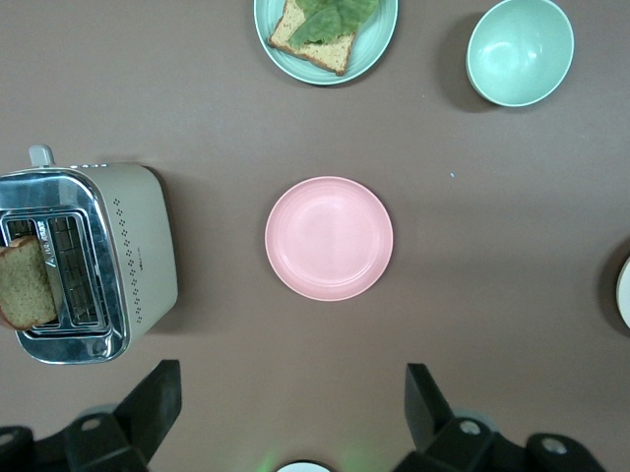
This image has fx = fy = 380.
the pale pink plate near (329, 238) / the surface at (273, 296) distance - 138 mm
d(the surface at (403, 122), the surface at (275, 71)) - 205 mm
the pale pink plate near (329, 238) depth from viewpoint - 612 mm
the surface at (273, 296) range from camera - 642 mm
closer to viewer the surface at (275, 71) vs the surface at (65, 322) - the surface at (65, 322)
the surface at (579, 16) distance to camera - 530 mm
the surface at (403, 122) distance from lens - 572 mm
